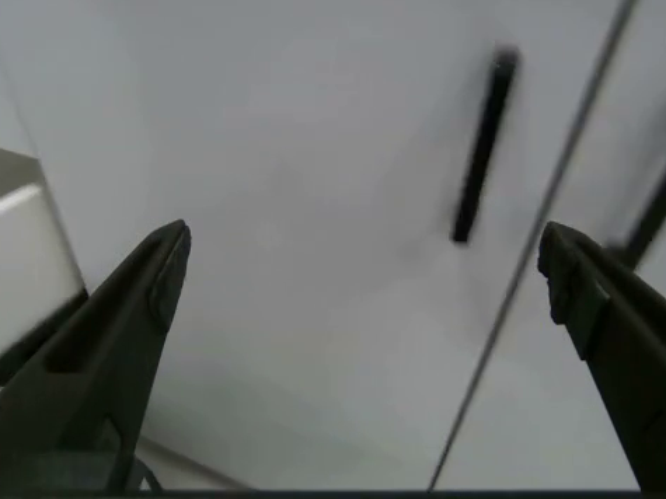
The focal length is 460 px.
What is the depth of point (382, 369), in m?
0.371
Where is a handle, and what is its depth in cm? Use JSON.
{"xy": [508, 55], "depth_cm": 21.0}
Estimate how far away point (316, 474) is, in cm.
51.8
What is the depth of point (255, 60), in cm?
25.7
